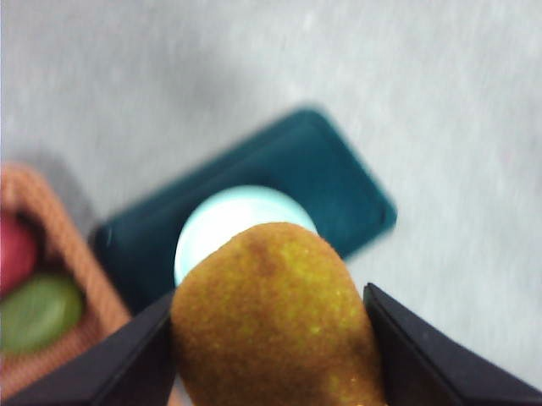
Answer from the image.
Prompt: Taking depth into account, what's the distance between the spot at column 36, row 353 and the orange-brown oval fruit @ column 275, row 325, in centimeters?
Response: 31.3 cm

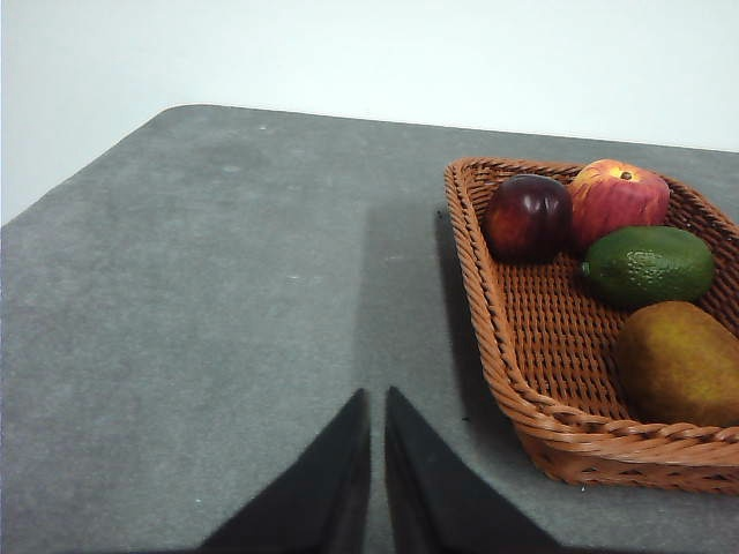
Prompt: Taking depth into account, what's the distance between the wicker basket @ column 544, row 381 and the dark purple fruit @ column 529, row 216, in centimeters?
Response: 12.5 cm

